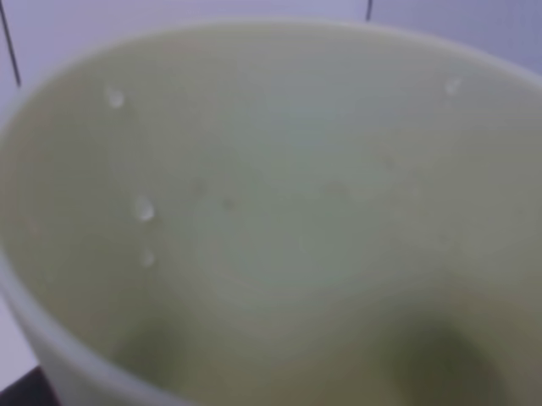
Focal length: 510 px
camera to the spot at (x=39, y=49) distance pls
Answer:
approx. 18.8 inches
